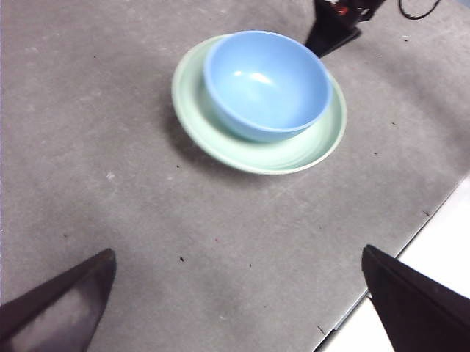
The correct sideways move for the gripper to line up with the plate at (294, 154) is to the right.
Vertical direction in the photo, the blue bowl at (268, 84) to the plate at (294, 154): down.
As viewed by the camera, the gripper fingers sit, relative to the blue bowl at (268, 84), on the left.
